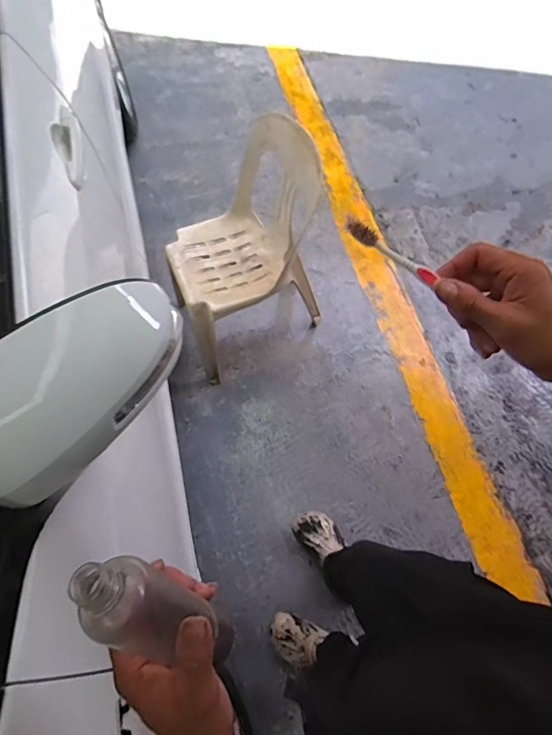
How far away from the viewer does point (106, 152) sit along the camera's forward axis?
171.8 centimetres

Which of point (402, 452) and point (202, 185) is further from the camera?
point (202, 185)

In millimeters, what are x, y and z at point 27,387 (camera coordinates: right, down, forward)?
(-320, 25, 564)

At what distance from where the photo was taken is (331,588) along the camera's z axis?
137.7 centimetres

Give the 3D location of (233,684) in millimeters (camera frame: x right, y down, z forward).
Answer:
(-123, 915, 1270)

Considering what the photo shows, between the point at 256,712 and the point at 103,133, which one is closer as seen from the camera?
the point at 256,712

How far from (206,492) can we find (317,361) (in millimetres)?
687

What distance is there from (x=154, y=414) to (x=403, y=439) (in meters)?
0.987

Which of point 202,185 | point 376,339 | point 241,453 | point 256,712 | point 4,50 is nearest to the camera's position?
point 4,50

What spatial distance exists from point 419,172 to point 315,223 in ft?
2.289

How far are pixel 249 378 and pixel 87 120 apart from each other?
1150 millimetres

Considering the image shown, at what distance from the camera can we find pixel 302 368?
1.815 metres

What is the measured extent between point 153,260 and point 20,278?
1395mm

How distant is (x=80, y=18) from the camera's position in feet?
5.511

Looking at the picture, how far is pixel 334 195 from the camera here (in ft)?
7.411

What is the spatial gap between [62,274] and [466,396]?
1.509 meters

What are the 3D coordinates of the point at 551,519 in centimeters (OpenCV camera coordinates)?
(95.3, 52.5, 151.1)

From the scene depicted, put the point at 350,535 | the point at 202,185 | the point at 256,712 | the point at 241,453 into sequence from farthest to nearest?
the point at 202,185
the point at 241,453
the point at 350,535
the point at 256,712

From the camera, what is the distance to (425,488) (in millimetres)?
1570

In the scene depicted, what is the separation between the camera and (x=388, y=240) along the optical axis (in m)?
2.077

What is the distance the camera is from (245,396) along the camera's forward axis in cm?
178.7

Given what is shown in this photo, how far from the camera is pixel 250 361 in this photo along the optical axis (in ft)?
6.015

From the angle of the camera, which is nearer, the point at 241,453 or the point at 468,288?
the point at 468,288
